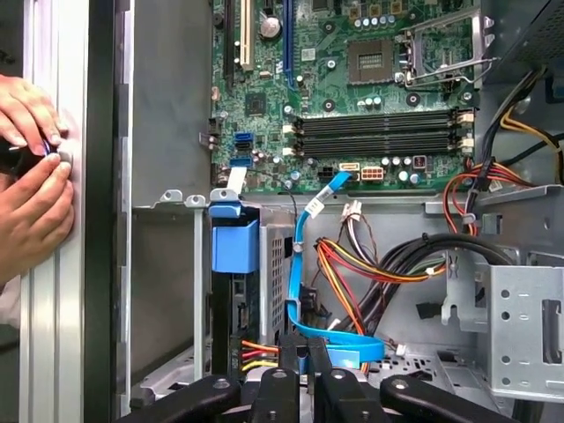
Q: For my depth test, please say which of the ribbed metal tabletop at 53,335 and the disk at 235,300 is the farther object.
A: ribbed metal tabletop
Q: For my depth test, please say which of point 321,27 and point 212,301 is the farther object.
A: point 321,27
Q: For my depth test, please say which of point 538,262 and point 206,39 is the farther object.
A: point 206,39
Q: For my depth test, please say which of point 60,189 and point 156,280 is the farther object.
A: point 60,189
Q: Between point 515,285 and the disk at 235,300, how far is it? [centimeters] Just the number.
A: 14.2
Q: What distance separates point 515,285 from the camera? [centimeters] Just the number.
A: 15.8
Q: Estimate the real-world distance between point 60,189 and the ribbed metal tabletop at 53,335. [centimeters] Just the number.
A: 17.9
